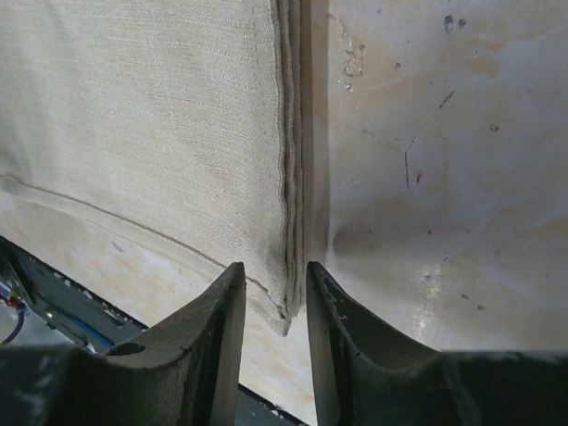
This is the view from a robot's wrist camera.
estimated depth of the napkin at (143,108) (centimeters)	16.5
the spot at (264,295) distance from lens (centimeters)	17.1
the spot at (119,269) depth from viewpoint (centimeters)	28.0
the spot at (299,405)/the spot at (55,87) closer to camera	spot at (55,87)
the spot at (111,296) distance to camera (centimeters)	31.8
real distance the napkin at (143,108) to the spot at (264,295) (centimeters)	9.3
